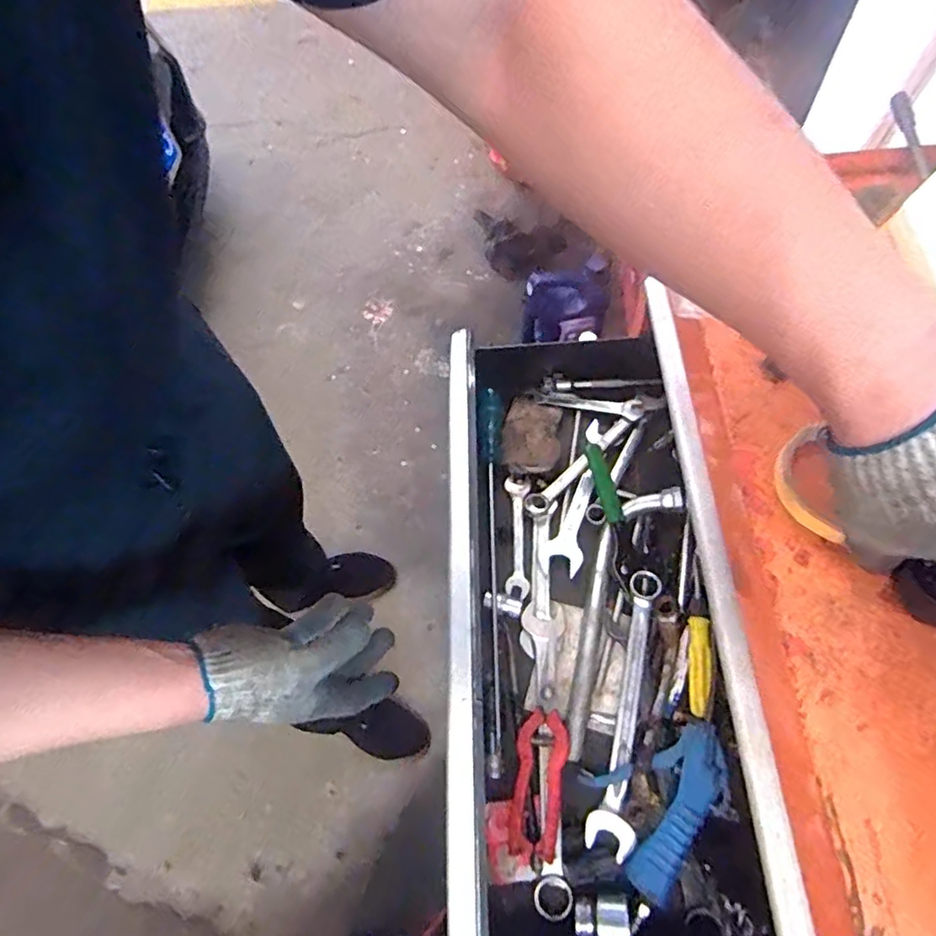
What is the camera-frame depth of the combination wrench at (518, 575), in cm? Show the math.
Opposite edges: (517, 478), (517, 600)
Actual span across the line of sight: about 13.6 cm
Span in pixels = 600 - 478 = 122 px
Focal length: about 590 px
Distance from the camera = focal length * actual span / span in pixels = 590 * 13.6 / 122 = 65.8 cm
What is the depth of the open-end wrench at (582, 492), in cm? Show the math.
Opposite edges: (597, 420), (547, 560)
Actual span across the line of sight: about 17.0 cm
Span in pixels = sqrt((597 - 547)^2 + (560 - 420)^2) = 149 px
Distance from the camera = focal length * actual span / span in pixels = 590 * 17.0 / 149 = 67.3 cm
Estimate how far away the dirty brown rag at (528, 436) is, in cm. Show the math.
Opposite edges: (531, 398), (531, 475)
Actual span across the line of sight: about 9.3 cm
Span in pixels = 475 - 398 = 77 px
Distance from the camera = focal length * actual span / span in pixels = 590 * 9.3 / 77 = 71.3 cm
